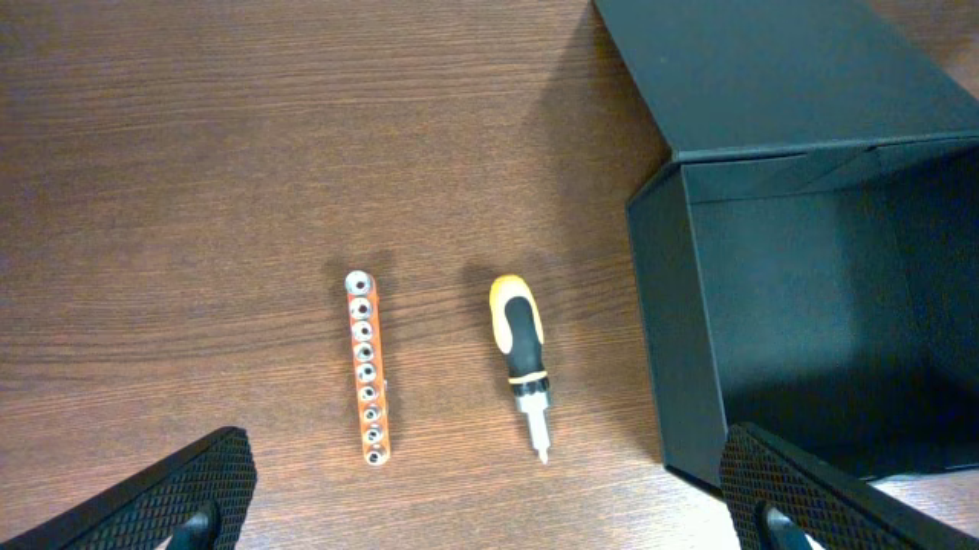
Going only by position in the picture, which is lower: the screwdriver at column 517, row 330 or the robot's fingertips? the robot's fingertips
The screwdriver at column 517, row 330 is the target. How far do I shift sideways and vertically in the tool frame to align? right: 0.017 m and down: 0.090 m
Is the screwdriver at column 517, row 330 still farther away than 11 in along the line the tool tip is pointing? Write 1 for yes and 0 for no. 0
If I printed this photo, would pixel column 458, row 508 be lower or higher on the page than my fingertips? lower
